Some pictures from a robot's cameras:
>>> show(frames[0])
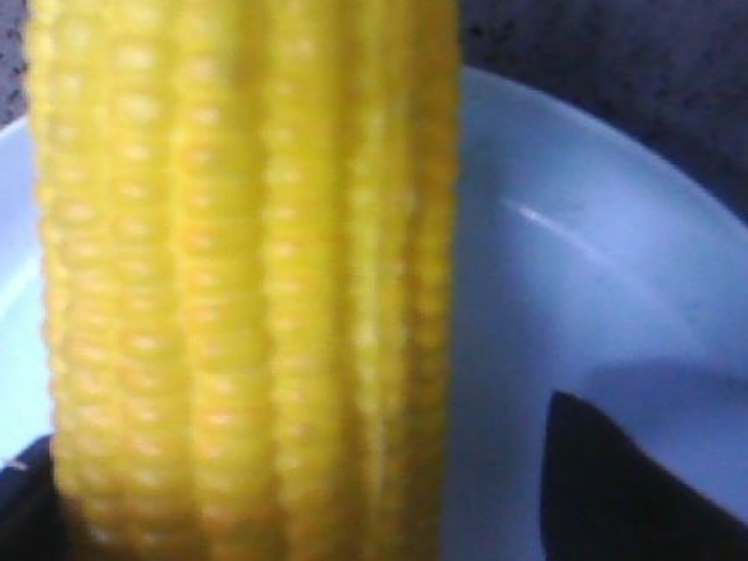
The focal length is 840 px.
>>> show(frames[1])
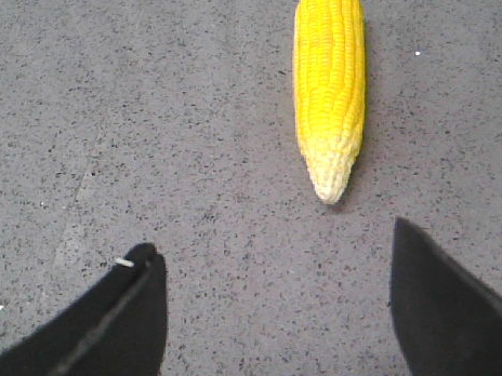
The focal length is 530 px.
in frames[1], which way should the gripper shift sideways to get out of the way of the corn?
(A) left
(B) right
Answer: A
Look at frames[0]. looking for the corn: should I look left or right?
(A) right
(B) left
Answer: B
